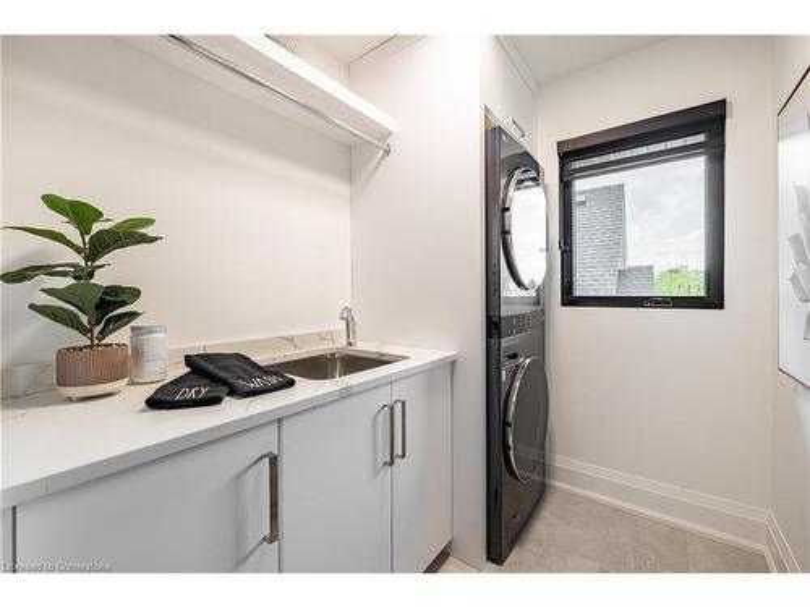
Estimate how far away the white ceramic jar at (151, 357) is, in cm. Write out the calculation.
Edge pixels: (149, 324), (148, 383)
Real size ≈ 19.6 cm
Apparent size = √((149 − 148)² + (383 − 324)²) = 59 px
Focal length ≈ 340 px
Distance = focal length × real size ÷ apparent size = 340 × 19.6 ÷ 59 = 112.9 cm
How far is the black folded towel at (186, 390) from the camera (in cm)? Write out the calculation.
Edge pixels: (145, 399), (228, 392)
Real size ≈ 22.2 cm
Apparent size = √((228 − 145)² + (399 − 392)²) = 83 px
Distance = focal length × real size ÷ apparent size = 340 × 22.2 ÷ 83 = 90.9 cm
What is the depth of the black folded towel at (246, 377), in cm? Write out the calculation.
Edge pixels: (185, 355), (295, 383)
Real size ≈ 35.6 cm
Apparent size = √((295 − 185)² + (383 − 355)²) = 114 px
Distance = focal length × real size ÷ apparent size = 340 × 35.6 ÷ 114 = 106.2 cm
